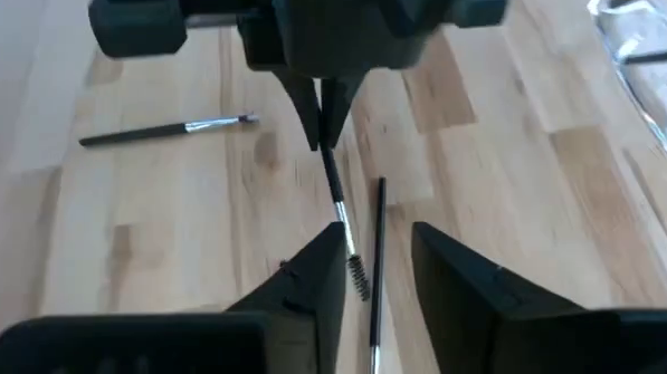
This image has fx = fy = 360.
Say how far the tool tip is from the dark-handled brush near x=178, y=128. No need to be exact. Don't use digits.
two hundred twenty-one millimetres
